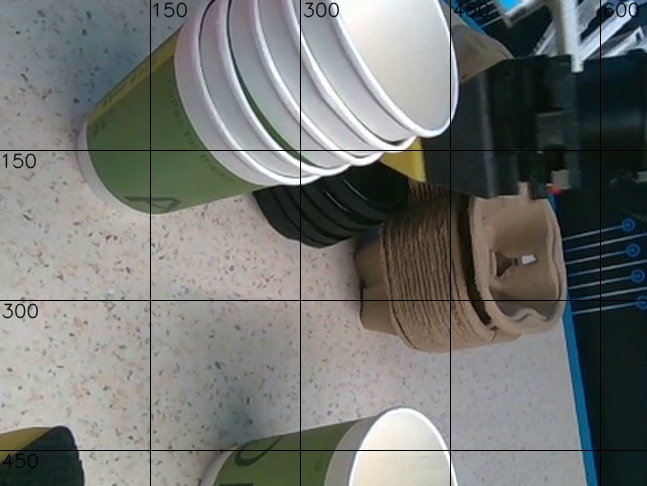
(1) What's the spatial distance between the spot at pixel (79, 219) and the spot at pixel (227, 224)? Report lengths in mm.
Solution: 93 mm
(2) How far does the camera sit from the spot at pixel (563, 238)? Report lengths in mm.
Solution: 877 mm
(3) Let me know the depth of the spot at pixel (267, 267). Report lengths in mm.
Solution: 387 mm
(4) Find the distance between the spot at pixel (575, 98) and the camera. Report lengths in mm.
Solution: 257 mm
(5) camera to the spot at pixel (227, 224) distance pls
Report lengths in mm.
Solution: 369 mm
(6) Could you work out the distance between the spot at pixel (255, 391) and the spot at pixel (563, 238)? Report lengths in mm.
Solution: 662 mm
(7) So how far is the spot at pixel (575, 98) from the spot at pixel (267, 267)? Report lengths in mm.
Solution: 210 mm
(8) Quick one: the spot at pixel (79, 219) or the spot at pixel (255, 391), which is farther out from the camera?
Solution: the spot at pixel (255, 391)
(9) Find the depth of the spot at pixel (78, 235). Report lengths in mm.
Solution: 295 mm
